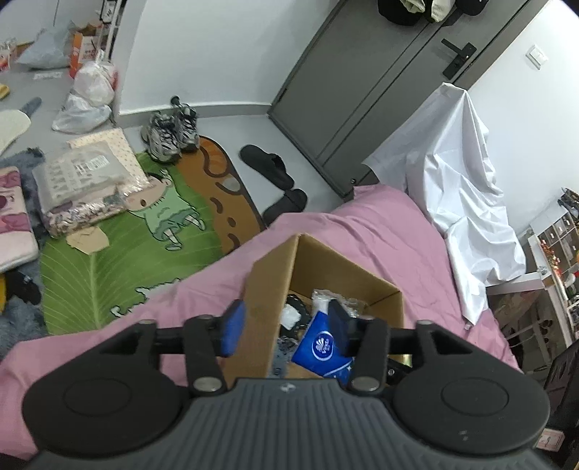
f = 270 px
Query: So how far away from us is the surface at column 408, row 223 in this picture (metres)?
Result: 0.551 metres
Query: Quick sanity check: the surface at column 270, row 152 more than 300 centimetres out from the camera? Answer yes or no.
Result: no
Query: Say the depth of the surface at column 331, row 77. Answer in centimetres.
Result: 110.7 centimetres
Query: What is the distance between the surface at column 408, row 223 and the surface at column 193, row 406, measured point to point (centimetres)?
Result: 58.3 centimetres
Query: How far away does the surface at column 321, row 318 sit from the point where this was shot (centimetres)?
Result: 20.8 centimetres
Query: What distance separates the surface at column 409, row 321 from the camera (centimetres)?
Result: 38.4 centimetres
